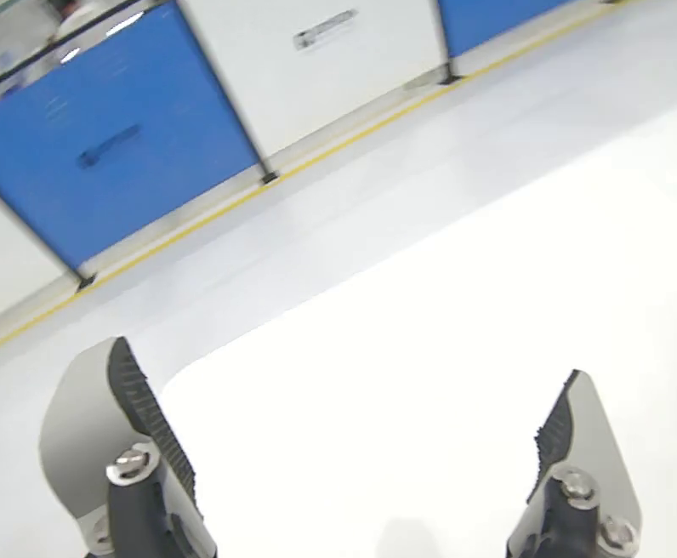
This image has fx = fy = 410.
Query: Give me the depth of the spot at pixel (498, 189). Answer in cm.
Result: Approx. 173.2cm
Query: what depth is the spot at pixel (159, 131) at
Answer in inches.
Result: Approx. 97.6in
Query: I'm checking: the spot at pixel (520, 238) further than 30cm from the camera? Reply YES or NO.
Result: YES
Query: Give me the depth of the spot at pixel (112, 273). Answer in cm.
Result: Approx. 261.0cm
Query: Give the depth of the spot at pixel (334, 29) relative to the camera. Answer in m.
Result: Approx. 2.561m
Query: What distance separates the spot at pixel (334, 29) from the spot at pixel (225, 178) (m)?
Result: Approx. 1.057m
